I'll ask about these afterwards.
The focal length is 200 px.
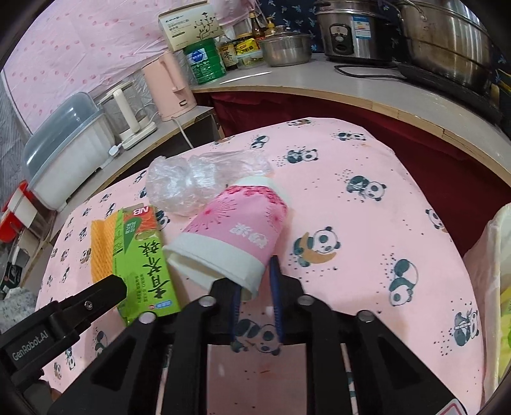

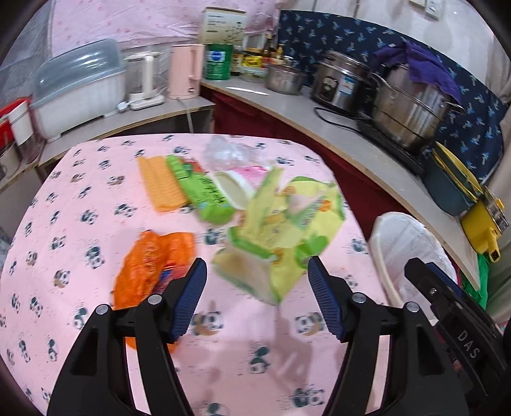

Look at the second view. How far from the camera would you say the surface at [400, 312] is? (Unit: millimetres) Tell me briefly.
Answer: 62 mm from the camera.
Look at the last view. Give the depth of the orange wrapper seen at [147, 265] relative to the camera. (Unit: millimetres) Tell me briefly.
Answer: I'd say 185 mm.
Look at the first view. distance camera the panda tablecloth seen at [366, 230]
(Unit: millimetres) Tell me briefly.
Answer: It's about 133 mm away.
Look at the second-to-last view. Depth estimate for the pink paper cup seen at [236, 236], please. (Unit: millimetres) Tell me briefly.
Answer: Approximately 110 mm.
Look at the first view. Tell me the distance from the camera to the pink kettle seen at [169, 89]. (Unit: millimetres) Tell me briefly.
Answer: Approximately 522 mm.
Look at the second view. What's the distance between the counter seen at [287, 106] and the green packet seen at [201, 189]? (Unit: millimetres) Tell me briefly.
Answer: It comes to 504 mm.
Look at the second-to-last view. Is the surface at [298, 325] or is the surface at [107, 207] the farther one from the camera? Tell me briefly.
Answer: The surface at [107, 207] is further away.
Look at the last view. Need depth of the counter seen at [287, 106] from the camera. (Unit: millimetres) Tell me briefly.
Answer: Its depth is about 613 mm.
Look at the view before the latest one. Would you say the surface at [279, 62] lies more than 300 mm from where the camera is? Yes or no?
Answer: Yes
